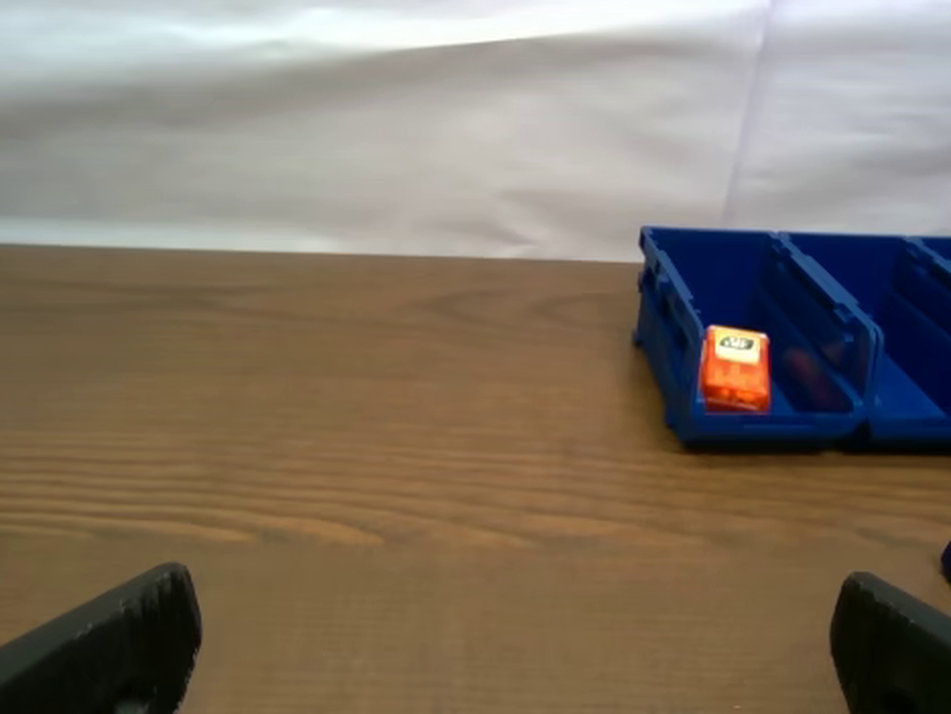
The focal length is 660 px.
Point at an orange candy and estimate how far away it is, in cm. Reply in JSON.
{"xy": [734, 352], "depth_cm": 39.5}
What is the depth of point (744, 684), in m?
0.267
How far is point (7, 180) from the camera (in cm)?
58.5
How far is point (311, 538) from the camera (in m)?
0.324
